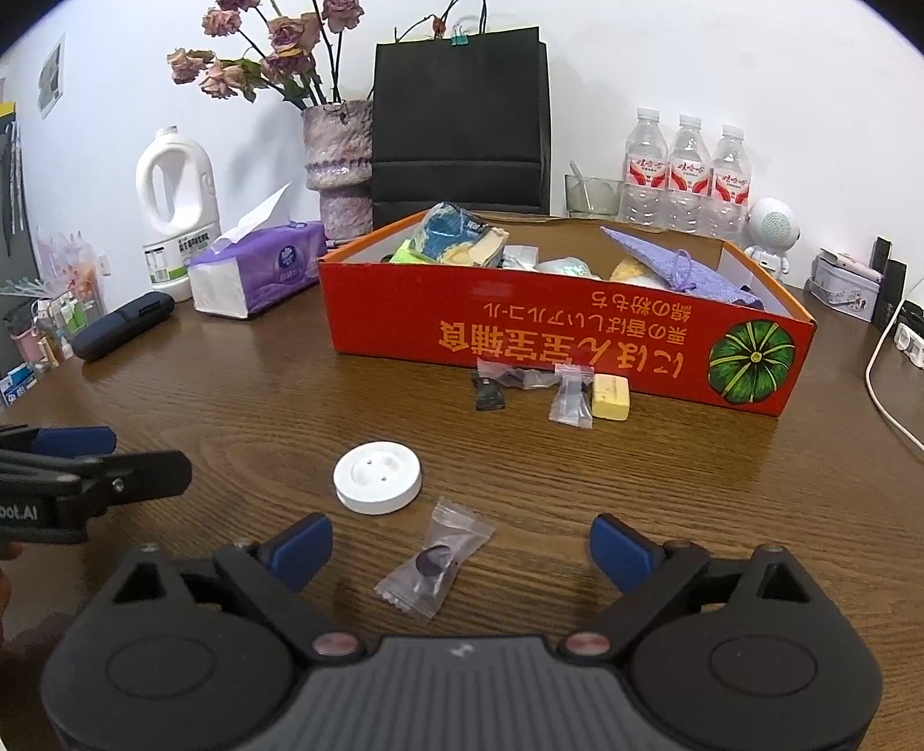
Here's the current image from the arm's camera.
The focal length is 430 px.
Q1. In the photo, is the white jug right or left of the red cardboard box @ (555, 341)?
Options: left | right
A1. left

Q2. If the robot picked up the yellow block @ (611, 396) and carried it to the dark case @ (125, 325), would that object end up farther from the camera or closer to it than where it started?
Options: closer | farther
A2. farther

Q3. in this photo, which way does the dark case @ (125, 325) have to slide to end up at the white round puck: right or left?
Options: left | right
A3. right

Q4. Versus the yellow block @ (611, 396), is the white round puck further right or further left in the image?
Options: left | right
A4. left

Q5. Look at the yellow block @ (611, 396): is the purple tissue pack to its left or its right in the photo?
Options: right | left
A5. left

